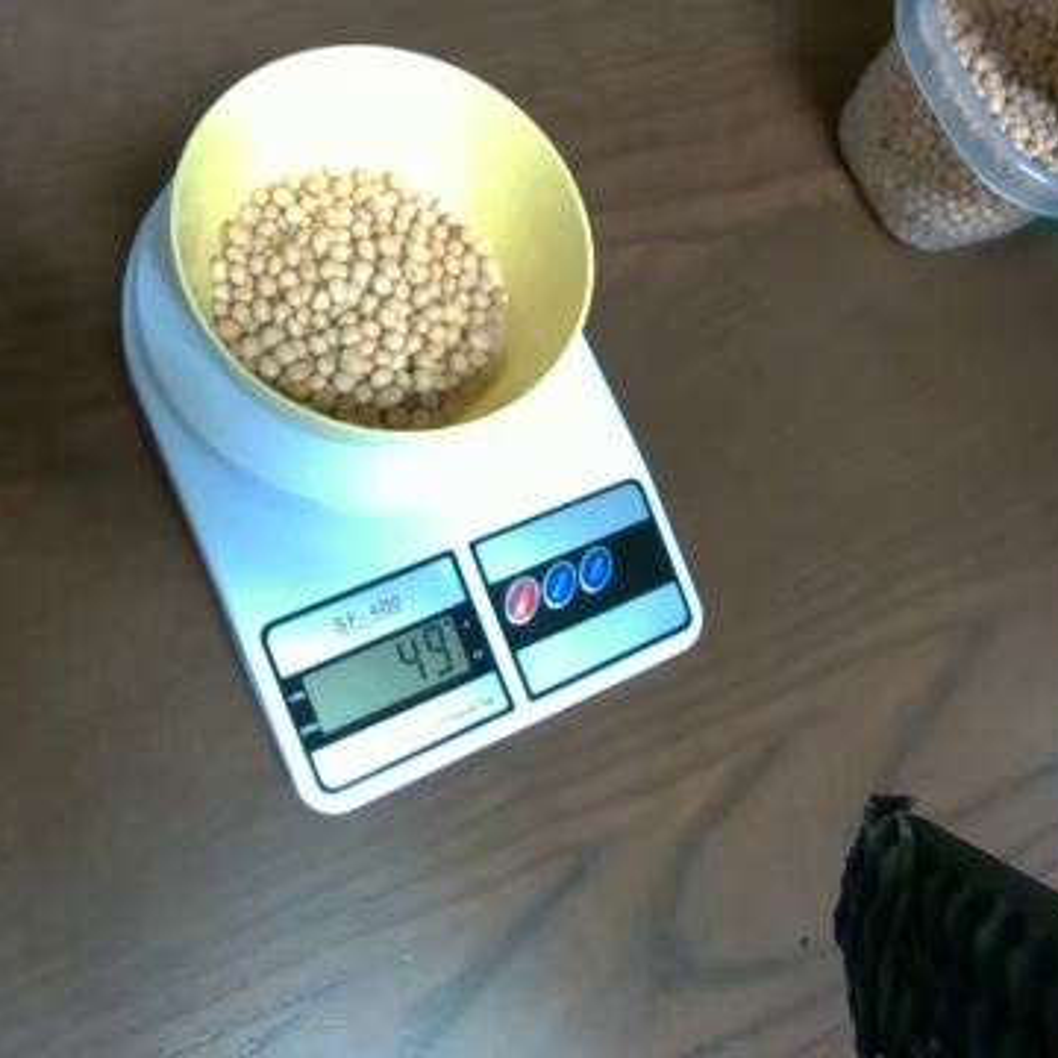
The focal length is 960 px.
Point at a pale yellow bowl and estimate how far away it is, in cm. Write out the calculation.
Location: (357, 107)
Edges: (227, 93), (526, 392)
Span in the image = √((526 − 227)² + (392 − 93)²) = 423 px
Physical span ≈ 11.8 cm
Distance from the camera = focal length × physical span / span in the image = 960 × 11.8 / 423 = 26.8 cm
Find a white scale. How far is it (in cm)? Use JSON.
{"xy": [456, 586], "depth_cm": 30.7}
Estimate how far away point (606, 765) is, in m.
0.33
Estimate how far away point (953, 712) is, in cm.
36.3
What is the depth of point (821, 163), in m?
0.41
